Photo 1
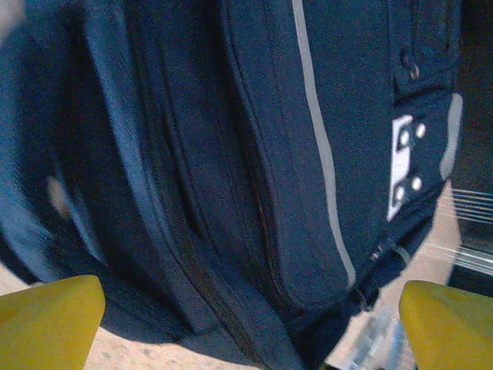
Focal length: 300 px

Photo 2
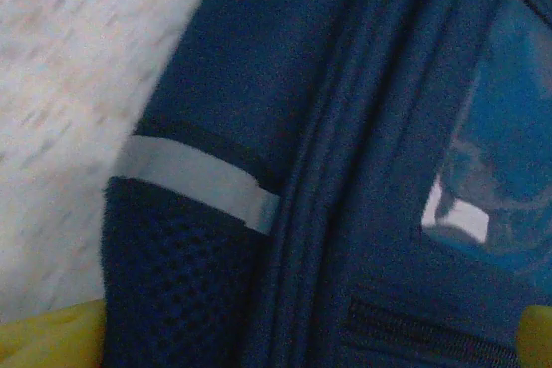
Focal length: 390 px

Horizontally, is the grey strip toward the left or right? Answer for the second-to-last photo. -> right
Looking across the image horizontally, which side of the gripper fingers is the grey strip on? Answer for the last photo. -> left
